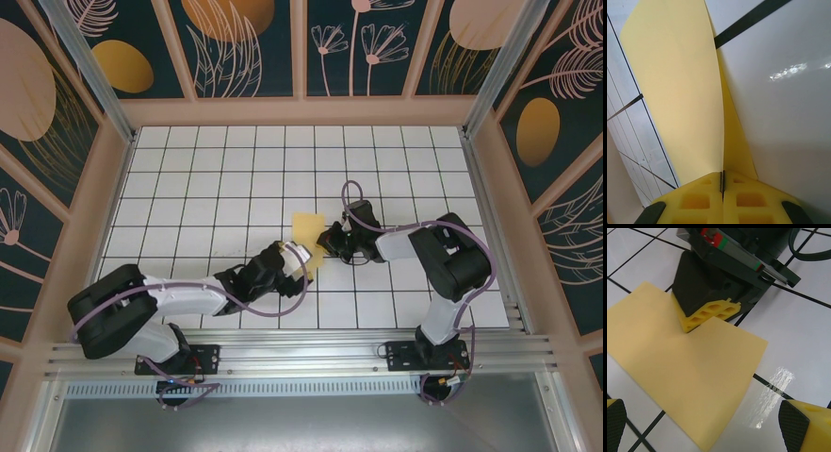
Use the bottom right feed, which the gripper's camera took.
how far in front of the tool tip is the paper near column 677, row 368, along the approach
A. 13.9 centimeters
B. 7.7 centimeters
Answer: B. 7.7 centimeters
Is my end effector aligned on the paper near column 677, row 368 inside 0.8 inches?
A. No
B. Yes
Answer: A. No
